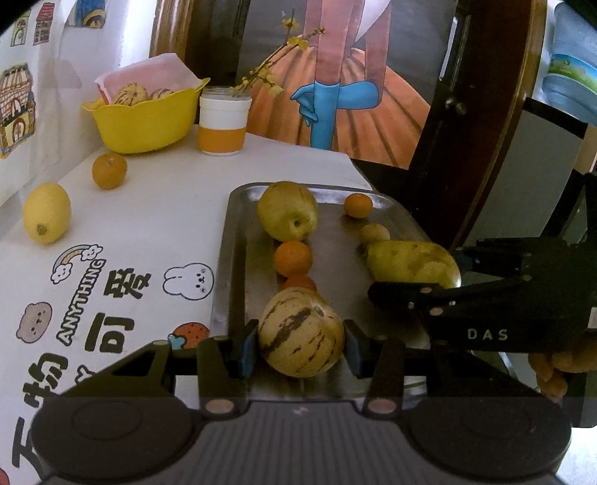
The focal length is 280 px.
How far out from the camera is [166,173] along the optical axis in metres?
0.33

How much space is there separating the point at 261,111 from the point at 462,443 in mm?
794

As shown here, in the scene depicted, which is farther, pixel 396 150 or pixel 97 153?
pixel 396 150

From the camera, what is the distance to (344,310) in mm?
199

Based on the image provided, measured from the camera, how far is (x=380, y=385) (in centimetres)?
6.8

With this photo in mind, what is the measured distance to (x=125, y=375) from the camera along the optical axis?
6.9cm

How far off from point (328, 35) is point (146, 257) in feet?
2.37

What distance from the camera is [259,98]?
65.8 centimetres

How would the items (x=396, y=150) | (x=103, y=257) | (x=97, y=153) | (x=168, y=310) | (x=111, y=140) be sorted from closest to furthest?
(x=168, y=310)
(x=103, y=257)
(x=111, y=140)
(x=97, y=153)
(x=396, y=150)

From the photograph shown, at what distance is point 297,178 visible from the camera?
38.1cm

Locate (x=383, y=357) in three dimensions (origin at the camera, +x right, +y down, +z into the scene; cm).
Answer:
(2.8, 3.3, 8.5)

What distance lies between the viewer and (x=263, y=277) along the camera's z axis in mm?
212

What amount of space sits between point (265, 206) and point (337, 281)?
0.282 feet

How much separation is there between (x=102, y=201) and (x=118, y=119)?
13.3 cm

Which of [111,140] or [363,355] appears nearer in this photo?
[363,355]

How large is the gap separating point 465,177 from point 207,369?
0.91 metres

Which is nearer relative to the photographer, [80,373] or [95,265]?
[80,373]

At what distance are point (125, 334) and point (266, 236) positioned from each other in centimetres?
15.0

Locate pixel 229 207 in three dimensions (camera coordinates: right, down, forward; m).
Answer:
(-0.070, -0.050, 0.265)

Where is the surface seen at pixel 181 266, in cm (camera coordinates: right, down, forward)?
(-9.4, 0.6, 20.4)

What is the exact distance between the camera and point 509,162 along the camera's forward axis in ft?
1.85

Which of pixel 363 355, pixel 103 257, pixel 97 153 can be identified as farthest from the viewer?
pixel 97 153

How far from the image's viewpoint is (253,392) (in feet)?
0.46
